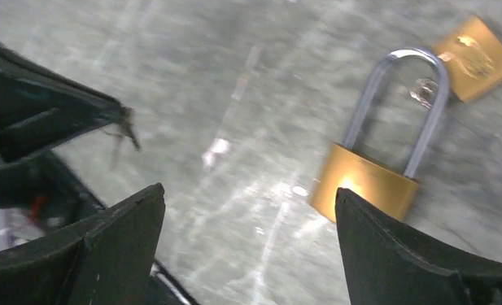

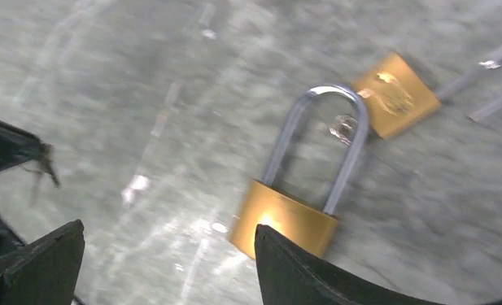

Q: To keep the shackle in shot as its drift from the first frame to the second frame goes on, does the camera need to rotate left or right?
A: Left.
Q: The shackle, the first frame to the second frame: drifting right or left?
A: Left.
